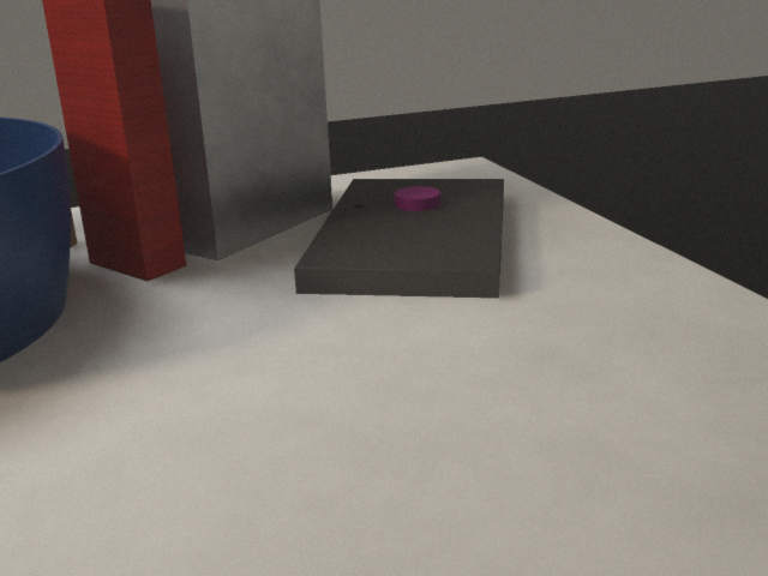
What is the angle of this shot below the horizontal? Approximately 22 deg
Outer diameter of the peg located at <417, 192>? Approximately 3.4 centimeters
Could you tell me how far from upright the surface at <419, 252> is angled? Approximately 90 deg
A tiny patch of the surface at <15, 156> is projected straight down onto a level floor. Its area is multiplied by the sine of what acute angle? Approximately 4 deg
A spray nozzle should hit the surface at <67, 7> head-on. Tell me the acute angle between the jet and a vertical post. Approximately 90 deg
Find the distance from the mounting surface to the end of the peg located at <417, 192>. Approximately 0.9 centimeters
